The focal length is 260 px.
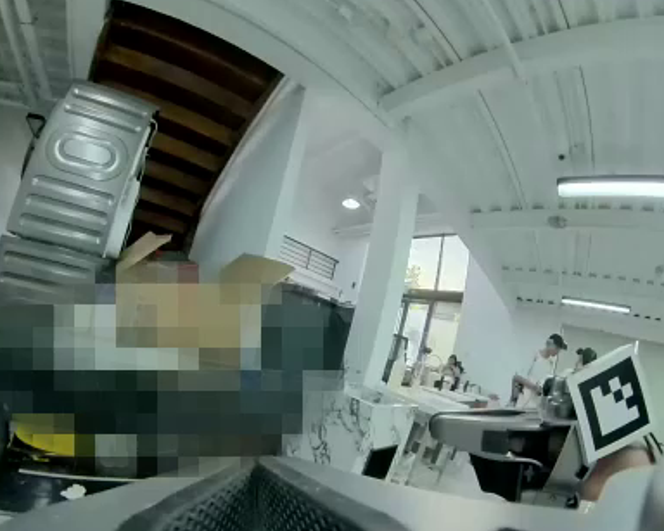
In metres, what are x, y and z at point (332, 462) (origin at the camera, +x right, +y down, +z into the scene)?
(0.058, 0.947, 1.066)

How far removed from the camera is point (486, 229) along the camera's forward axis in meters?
3.580

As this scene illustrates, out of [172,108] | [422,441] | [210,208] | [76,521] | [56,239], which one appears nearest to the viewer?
[76,521]

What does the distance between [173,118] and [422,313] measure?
511.9cm

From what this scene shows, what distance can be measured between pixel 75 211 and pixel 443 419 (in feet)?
4.786

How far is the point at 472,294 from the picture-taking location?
5322mm

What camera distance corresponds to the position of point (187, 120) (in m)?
1.895

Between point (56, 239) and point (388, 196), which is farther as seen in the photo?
point (388, 196)

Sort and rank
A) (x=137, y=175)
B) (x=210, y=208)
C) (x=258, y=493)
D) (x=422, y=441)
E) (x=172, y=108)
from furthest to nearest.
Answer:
1. (x=210, y=208)
2. (x=172, y=108)
3. (x=422, y=441)
4. (x=137, y=175)
5. (x=258, y=493)

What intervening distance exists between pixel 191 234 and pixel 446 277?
4.510 meters

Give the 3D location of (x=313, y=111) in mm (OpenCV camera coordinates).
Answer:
(-84, -1142, 1920)

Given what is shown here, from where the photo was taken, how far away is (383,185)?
237.6 cm

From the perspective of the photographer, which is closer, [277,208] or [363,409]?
[363,409]

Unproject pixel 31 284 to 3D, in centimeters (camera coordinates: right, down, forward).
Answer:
(-127.0, -1.0, 67.2)

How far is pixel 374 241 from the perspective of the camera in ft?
7.265

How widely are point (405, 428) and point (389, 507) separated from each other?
1.552 meters

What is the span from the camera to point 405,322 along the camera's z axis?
5.361 meters

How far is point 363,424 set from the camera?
1.069m

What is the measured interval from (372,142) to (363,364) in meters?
1.902

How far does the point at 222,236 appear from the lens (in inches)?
87.25

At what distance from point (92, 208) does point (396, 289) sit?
1997 mm

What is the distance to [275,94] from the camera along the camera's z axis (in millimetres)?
2161

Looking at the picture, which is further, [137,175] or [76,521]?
[137,175]
